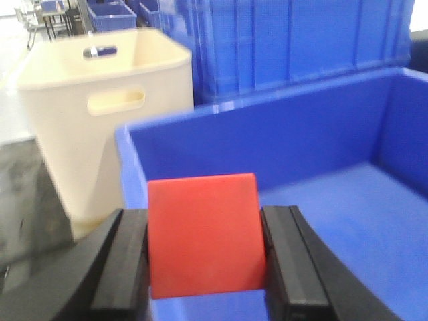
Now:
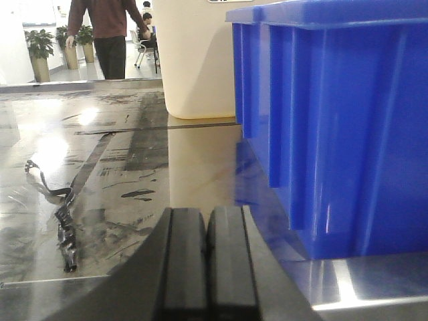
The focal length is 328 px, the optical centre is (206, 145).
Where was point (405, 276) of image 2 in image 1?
out of view
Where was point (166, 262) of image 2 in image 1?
on the gripper
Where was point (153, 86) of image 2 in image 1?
hidden
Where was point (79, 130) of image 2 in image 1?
out of view
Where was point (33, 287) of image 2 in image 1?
out of view
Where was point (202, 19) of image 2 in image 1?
[90, 130]
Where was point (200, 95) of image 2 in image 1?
[102, 196]
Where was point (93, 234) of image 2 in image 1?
out of view
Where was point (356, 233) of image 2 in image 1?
out of view
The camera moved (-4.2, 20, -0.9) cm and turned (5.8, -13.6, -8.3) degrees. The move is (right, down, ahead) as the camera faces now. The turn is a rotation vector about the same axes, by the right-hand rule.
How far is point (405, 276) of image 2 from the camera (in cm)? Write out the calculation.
In image 1: out of view, so can't triangulate
Estimated depth ~ 20.6 cm
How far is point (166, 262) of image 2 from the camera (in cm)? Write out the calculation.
In image 1: it moves with the camera, so can't triangulate
Estimated depth ~ 8.1 cm
